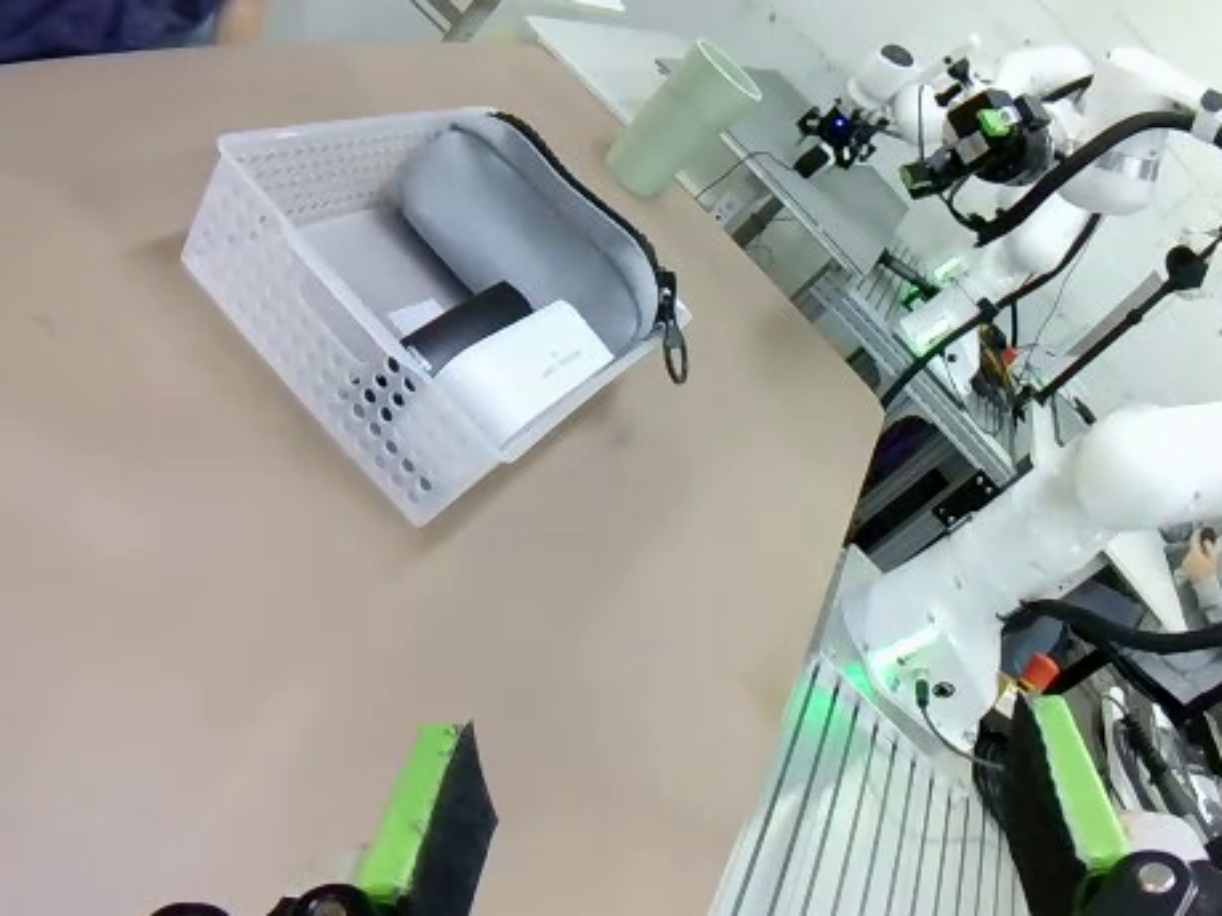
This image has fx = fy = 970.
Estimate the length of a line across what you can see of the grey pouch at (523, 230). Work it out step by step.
Actual size ≈ 25.1 cm
Edge pixels: (430, 142), (681, 380)
Size in pixels = sqrt((681 - 430)^2 + (380 - 142)^2) = 346 px
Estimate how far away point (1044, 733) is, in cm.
12.1
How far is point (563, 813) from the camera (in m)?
0.418
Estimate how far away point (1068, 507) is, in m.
0.869
